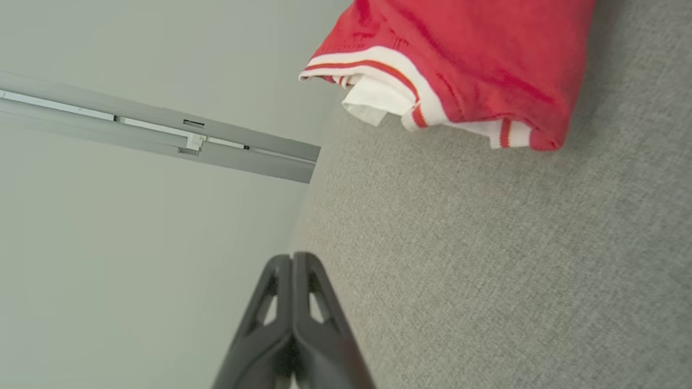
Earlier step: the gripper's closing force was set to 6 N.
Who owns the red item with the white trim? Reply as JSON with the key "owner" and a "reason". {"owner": null, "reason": "The photo does not show who owns it, so I can't tell."}
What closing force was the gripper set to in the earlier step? The gripper's closing force was set to 6 N.
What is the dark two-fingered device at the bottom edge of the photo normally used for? Grasping and holding objects
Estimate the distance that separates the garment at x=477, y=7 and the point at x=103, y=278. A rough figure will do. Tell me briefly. Approximately 82 cm.
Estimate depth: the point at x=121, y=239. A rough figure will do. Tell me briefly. It's roughly 77 cm from the lens.
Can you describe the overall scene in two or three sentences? A folded red piece of fabric with white, striped edges lies on a grey textured surface. A dark gripper reaches in from the bottom of the view. Behind it is a pale, plain background crossed by a light-coloured rail or track.
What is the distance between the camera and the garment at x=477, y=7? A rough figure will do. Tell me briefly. Its depth is about 20 cm.
